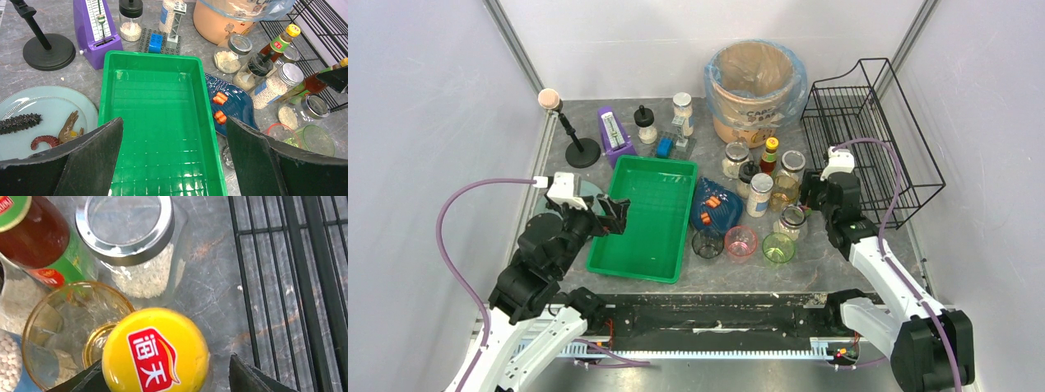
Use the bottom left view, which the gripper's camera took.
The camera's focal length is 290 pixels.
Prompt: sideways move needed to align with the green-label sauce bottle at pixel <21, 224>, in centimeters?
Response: left 9.2 cm

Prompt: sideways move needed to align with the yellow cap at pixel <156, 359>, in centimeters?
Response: left 0.4 cm

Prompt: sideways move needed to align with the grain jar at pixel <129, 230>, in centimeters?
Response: left 2.8 cm

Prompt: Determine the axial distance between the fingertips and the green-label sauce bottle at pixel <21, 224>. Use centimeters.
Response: 8.0 cm

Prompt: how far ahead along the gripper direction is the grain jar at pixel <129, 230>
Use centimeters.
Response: 9.3 cm

